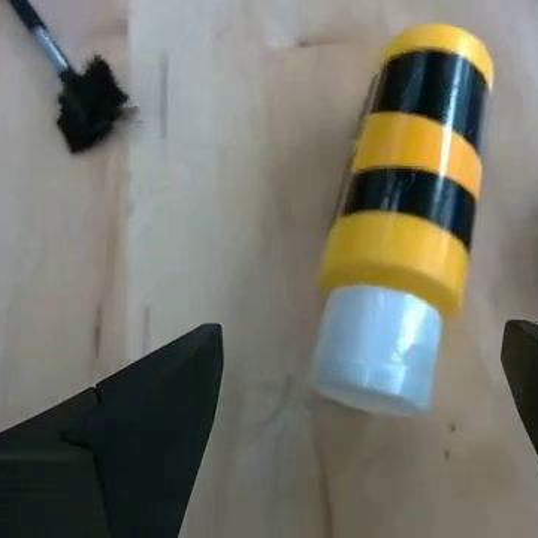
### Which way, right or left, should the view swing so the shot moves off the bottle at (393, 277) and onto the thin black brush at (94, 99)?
left

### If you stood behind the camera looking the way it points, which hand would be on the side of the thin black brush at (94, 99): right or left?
left

